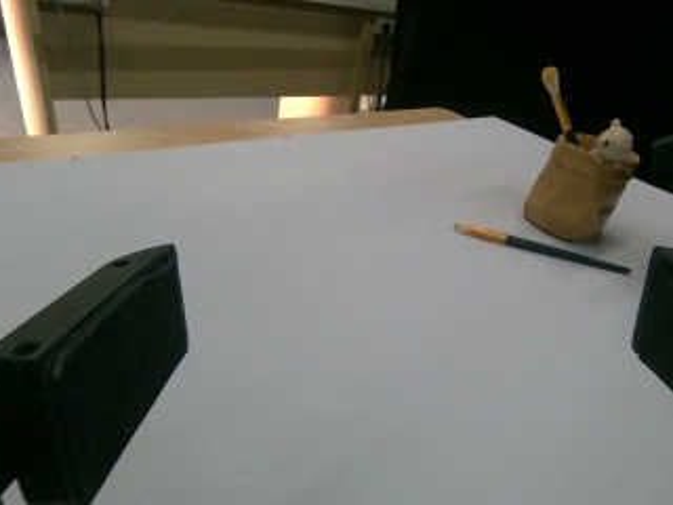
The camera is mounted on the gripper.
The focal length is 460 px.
Depth to the point at x=66, y=280, please. (Unit: centimetres)
25.1 cm

Which has more distance from the camera: the point at x=482, y=314 or the point at x=425, y=215?
the point at x=425, y=215

How far from the camera would you say the point at x=144, y=198 is, in centimetres?
33.3 cm

Which of these is closer to the viewer: the point at x=41, y=253 or the point at x=392, y=232?
the point at x=41, y=253

How far away from the viewer does the point at x=293, y=287 sit, in centimetres?
27.9 cm

How much distance lies between the point at x=41, y=253 and the point at x=392, y=232, point to point, in centimetres?
22.9 cm

